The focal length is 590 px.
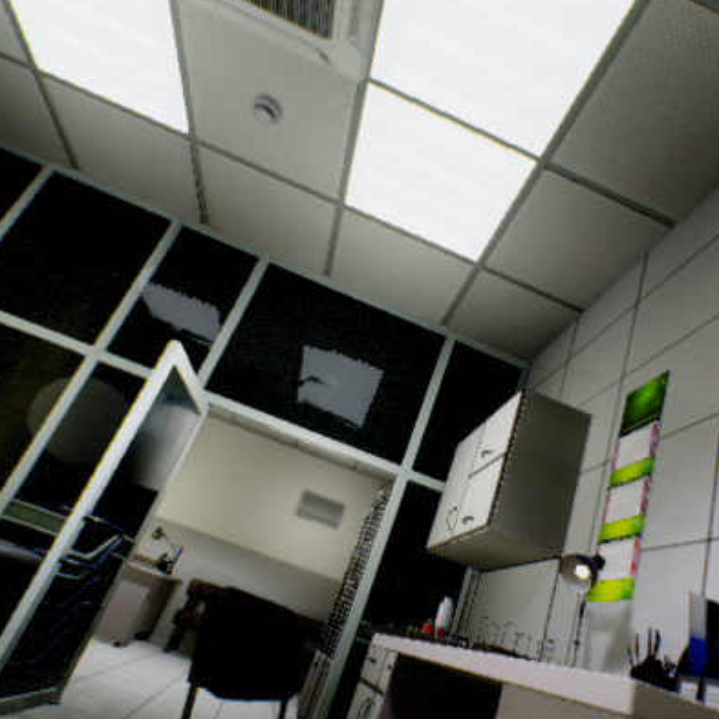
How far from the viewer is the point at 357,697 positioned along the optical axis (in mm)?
3311

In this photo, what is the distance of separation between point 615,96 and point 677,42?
12.9 inches

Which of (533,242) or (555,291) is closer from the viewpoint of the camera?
(533,242)

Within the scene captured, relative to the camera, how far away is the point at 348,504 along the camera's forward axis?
945cm

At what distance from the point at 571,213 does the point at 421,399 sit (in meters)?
1.87

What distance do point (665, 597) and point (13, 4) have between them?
14.4 feet

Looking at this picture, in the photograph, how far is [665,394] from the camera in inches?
95.3

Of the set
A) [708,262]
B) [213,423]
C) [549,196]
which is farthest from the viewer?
[213,423]

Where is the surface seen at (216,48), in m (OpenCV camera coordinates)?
(-0.71, -1.61, 3.30)

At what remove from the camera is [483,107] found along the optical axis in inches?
115

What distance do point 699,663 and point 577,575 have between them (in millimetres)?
770

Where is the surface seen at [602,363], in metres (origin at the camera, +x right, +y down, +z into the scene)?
(1.42, 0.02, 3.26)

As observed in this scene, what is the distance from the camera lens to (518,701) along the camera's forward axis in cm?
109

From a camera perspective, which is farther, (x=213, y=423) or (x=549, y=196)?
(x=213, y=423)

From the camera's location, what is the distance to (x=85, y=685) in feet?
13.9

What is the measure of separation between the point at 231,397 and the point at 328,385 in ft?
2.30

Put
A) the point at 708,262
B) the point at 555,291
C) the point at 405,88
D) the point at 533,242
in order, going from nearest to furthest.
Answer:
1. the point at 708,262
2. the point at 405,88
3. the point at 533,242
4. the point at 555,291

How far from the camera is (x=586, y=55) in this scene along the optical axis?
250 cm

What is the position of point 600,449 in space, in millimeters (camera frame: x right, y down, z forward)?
(1239, 459, 2828)

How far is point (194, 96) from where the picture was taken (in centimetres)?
366

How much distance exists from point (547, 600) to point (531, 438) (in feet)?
2.69

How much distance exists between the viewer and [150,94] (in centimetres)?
379

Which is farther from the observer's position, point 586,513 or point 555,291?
point 555,291
